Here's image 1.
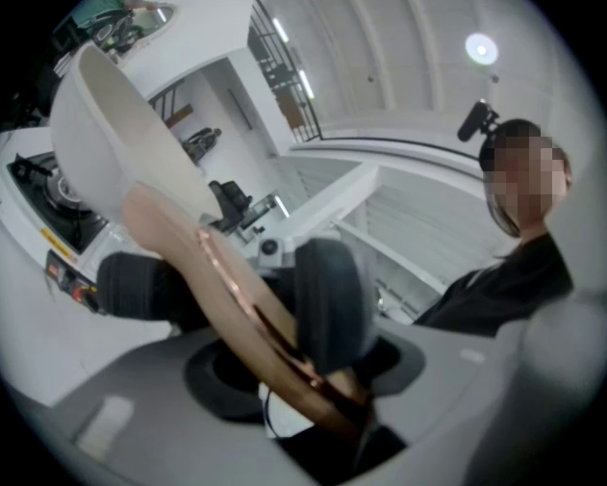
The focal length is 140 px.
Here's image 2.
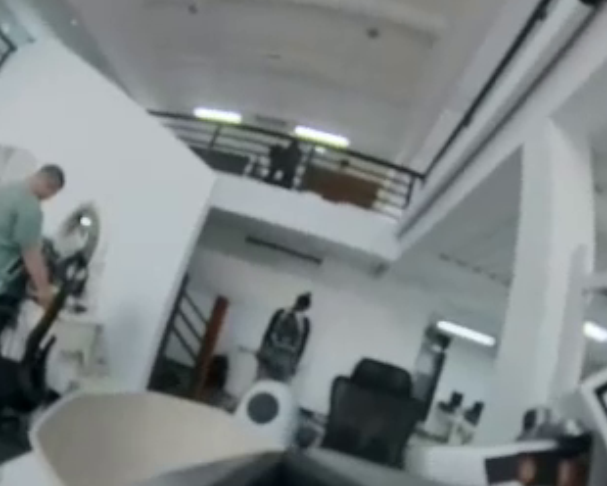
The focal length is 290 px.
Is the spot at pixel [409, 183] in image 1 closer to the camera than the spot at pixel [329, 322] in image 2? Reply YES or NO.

YES

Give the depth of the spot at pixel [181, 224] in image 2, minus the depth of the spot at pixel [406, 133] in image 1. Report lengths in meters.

-0.7

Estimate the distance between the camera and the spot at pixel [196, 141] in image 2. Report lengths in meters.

4.5

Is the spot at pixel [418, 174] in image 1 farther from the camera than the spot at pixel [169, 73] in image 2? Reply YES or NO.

NO

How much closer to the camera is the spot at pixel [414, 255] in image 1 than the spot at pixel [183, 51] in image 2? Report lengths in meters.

3.8

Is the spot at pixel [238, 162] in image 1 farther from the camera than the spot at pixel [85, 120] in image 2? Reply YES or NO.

YES

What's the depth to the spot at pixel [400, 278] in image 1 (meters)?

0.9

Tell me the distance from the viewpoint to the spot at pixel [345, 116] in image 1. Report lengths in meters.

4.1

